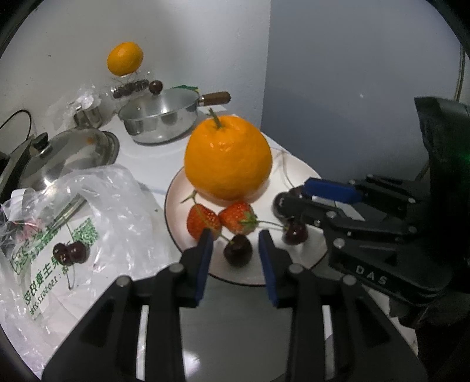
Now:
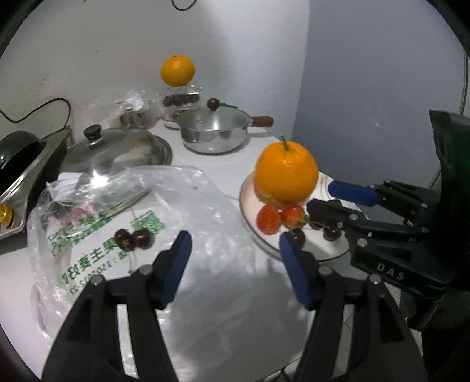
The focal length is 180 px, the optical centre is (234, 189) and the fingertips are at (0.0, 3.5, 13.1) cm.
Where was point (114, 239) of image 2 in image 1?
[54, 255]
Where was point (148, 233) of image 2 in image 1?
[82, 245]
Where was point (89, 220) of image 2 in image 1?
[39, 235]
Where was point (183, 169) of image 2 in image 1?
[107, 169]
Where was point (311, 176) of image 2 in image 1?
[256, 160]
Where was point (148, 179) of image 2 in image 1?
[74, 186]
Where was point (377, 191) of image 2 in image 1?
[358, 187]
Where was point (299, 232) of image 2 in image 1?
[243, 239]
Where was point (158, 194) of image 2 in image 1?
[89, 201]
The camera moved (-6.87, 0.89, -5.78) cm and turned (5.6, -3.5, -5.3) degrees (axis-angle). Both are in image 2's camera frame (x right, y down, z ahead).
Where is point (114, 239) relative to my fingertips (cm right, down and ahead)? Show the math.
In image 1: (54, 255)
Lens distortion: too large to triangulate
Estimated depth: about 18.8 cm
Right of the camera: about -15.4 cm
Down from the camera: about 6.4 cm
From the fingertips = (right, down, depth) - fingertips = (-15.4, 6.4, 18.8) - (0.0, 3.5, 13.1) = (-15.4, 2.9, 5.7) cm
If I closed now, would that point be between the fingertips? no
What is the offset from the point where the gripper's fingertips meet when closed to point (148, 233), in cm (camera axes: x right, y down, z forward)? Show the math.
In image 1: (82, 245)
Lens distortion: too large to triangulate
Estimated depth: about 20.9 cm
Right of the camera: about -11.1 cm
Down from the camera: about 5.6 cm
From the fingertips = (right, down, depth) - fingertips = (-11.1, 5.6, 20.9) - (0.0, 3.5, 13.1) = (-11.1, 2.1, 7.8) cm
If I closed now, would that point be between the fingertips? no
